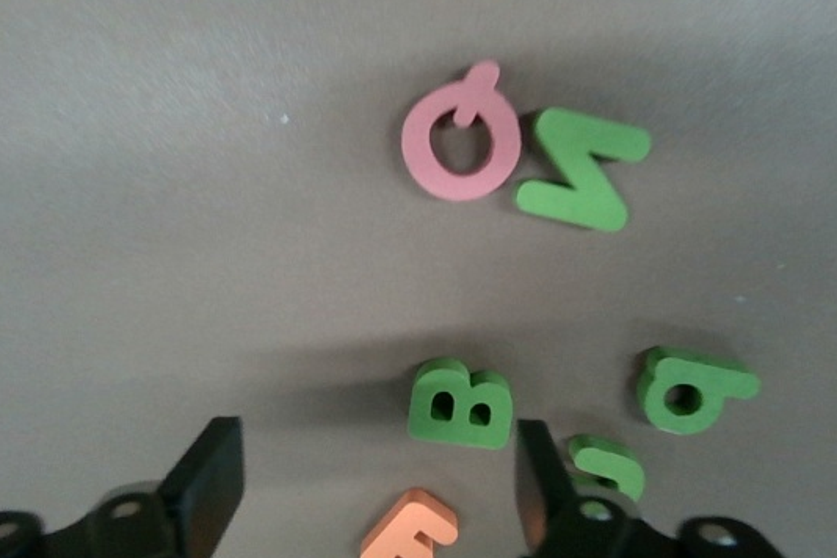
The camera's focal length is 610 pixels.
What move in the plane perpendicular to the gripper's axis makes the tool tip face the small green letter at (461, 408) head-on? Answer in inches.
Right 1.0 inches, then up 0.3 inches
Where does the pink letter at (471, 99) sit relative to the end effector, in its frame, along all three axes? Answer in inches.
Right 1.0 inches, then up 3.9 inches, then forward 0.4 inches
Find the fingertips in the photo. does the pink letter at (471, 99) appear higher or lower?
Higher
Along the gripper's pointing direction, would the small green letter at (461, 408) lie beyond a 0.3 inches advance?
Yes
